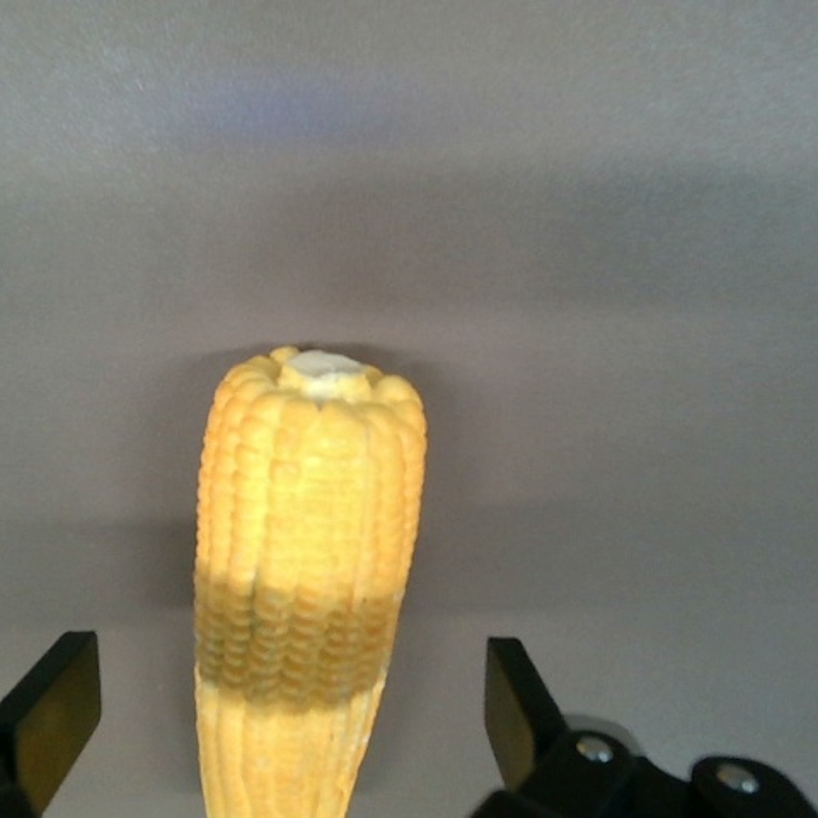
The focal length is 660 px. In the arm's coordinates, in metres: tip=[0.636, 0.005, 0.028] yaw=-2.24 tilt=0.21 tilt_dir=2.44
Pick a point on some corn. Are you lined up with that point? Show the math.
Corn: at (307, 513)
Where the gripper would land: (298, 651)
Gap right in the image ≈ 0.005 m
Gap up in the image ≈ 0.047 m
Image right, in the arm's axes = (cos(yaw), sin(yaw)) = (cos(-2.24), sin(-2.24)) = (-0.620, -0.784)
Image up, in the arm's axes = (-sin(yaw), cos(yaw)) = (0.784, -0.620)
Move = gap right * image right + gap up * image up = 0.005 * (-0.620, -0.784) + 0.047 * (0.784, -0.620) = (0.034, -0.033) m
Target = tip + move = (0.636, 0.005) + (0.034, -0.033) = (0.670, -0.028) m
Distance to move = sqrt(0.034^2 + (-0.033)^2) = 0.047 m
Lined up (within 0.02 m)? 0.047 >= 0.02, so no
